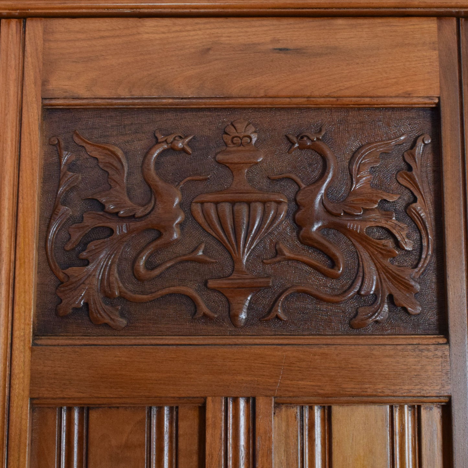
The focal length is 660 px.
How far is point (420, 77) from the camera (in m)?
0.689
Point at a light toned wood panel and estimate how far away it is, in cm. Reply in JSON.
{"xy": [244, 367], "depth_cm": 65.9}
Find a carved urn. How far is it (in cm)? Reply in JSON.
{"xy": [239, 217], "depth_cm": 68.2}
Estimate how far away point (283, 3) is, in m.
0.678
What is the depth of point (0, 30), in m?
0.686
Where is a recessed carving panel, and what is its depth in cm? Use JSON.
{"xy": [240, 223], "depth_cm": 68.1}
